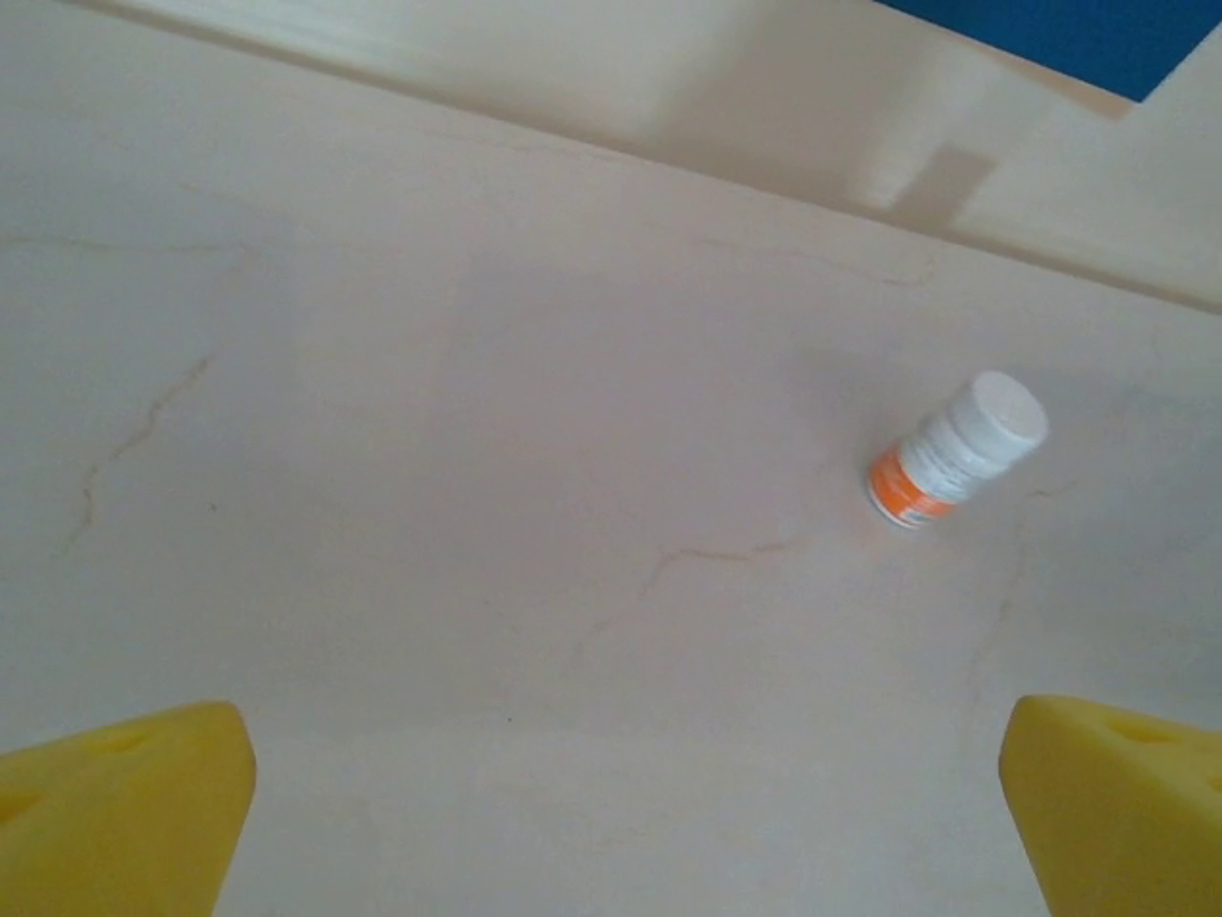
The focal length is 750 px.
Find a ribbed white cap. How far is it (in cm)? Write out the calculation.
Position in the image: (999, 419)
Endpoints: (966, 385), (1030, 450)
Apparent size = sqrt((1030 - 966)**2 + (450 - 385)**2) = 91 px
True size ~ 4.0 cm
Distance = focal length * true size / apparent size = 750 * 4.0 / 91 = 33.0 cm
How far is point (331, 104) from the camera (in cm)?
41.6
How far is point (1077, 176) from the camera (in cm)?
55.8
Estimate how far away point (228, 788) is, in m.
0.091
